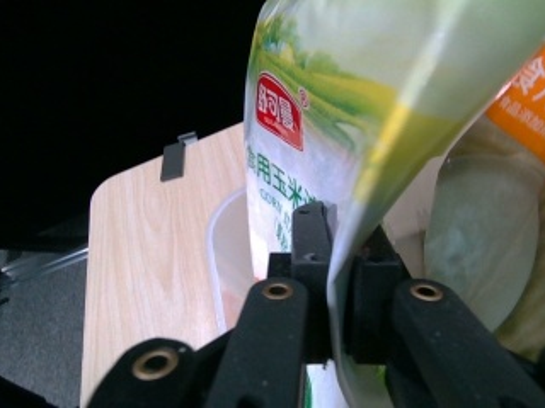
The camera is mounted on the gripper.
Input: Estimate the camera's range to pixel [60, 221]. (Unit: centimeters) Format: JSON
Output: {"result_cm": 104.3}
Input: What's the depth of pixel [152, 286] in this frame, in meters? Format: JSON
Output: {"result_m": 0.284}
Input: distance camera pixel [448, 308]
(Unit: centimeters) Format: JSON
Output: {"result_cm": 6.4}
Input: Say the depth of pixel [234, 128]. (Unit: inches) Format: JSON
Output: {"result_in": 14.3}
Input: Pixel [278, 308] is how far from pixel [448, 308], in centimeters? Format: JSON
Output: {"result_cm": 3.0}
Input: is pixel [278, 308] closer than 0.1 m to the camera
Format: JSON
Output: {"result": true}
